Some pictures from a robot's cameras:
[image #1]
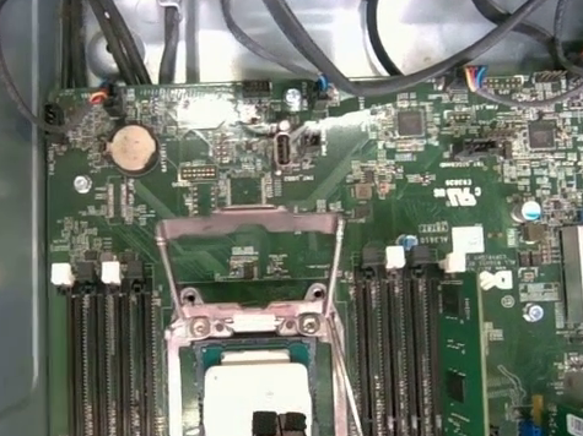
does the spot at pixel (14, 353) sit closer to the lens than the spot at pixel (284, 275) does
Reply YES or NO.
YES
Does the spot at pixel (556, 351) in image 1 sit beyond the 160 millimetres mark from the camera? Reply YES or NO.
YES
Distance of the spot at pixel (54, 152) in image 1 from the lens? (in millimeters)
210
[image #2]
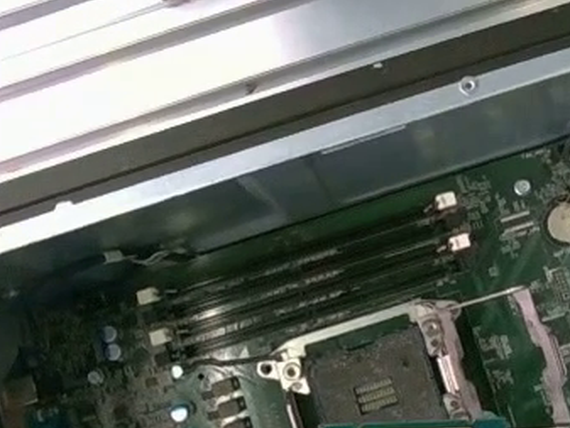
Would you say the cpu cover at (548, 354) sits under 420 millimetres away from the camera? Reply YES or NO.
YES
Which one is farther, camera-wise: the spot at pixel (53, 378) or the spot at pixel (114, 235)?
spot at pixel (53, 378)
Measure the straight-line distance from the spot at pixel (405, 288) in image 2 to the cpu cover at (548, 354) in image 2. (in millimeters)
76
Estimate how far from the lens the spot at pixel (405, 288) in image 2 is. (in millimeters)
319
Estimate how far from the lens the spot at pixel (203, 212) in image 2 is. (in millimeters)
283
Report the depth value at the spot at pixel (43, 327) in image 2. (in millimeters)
346
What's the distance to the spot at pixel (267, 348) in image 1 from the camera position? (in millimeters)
202
